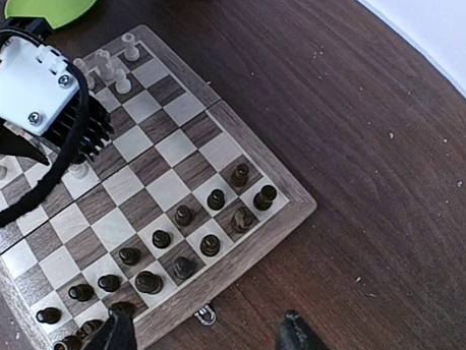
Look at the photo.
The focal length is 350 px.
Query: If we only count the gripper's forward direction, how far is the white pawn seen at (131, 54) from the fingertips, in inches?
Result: 12.3 inches or so.
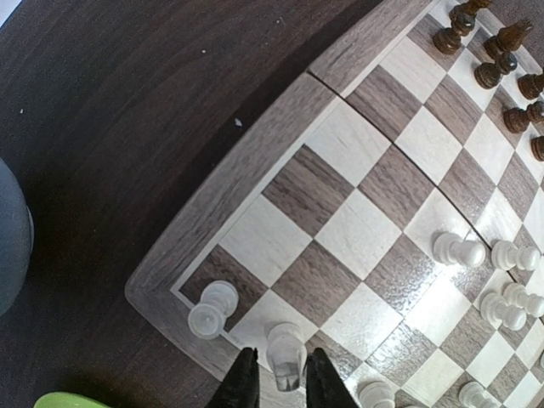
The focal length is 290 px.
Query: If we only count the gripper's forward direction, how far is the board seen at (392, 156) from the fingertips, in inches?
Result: 2.5 inches or so.
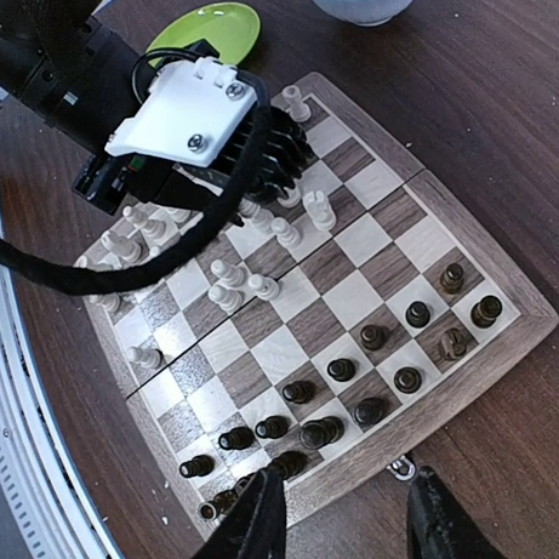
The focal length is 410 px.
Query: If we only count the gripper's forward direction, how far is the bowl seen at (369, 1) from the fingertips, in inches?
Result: 12.6 inches or so.
